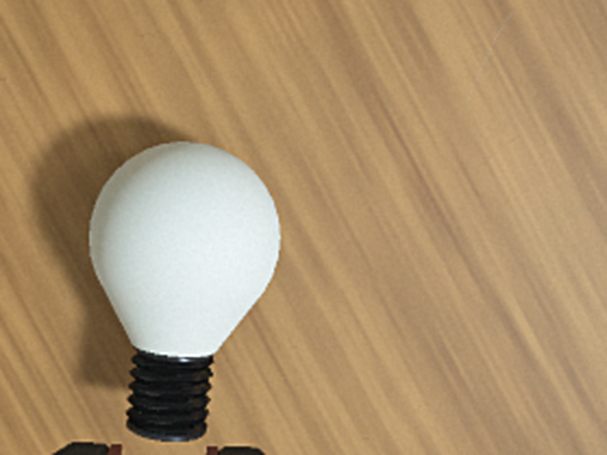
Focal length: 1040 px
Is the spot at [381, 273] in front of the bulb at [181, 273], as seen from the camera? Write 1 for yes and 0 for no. 0
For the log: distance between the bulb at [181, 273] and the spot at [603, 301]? about 14.9 cm
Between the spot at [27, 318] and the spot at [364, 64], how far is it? about 14.0 cm
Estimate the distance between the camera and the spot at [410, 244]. about 34.9 cm
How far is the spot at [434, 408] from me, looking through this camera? about 35.6 cm
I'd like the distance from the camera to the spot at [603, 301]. about 35.6 cm
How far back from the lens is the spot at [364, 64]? about 34.1 cm
